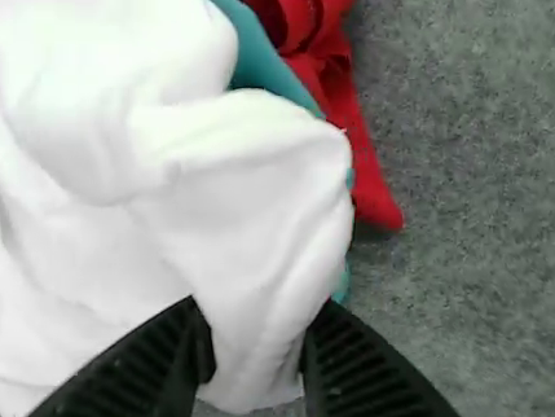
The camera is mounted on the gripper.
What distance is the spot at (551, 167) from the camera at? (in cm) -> 23.8
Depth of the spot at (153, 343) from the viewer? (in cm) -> 10.8
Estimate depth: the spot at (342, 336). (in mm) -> 111
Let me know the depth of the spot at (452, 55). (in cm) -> 23.4
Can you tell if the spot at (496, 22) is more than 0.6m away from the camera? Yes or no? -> no
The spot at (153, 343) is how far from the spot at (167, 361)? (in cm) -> 0.5
